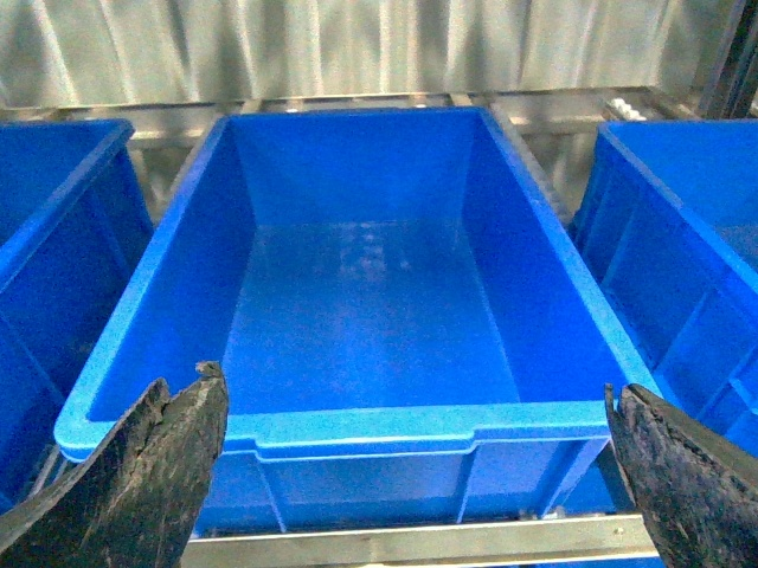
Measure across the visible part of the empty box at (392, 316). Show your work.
Physical span ≈ 35.2 cm
Edges: (105, 329), (610, 307)
Apparent span = √((610 - 105)² + (329 - 307)²) = 505 px
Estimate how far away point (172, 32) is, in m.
1.007
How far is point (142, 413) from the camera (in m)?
0.080
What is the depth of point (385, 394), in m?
0.483
